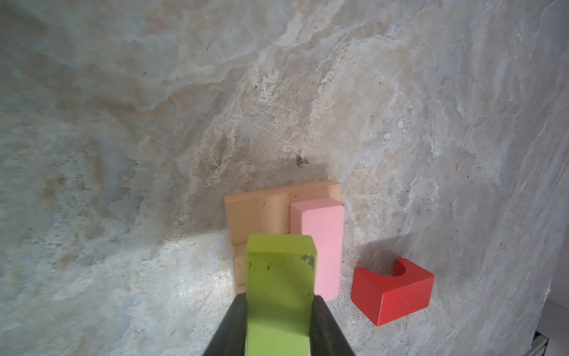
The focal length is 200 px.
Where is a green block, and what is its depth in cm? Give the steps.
Location: (281, 256)
Edge pixels: (245, 294), (313, 295)
Span in the image = sqrt((313 - 245)^2 + (295 - 294)^2) = 68 px
True span ≈ 2.9 cm
Depth = focal length * true span / span in the image = 200 * 2.9 / 68 = 8.5 cm
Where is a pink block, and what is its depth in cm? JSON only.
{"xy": [317, 217], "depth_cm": 11.1}
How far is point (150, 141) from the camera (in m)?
0.100
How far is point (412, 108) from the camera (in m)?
0.158
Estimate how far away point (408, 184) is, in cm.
17.5
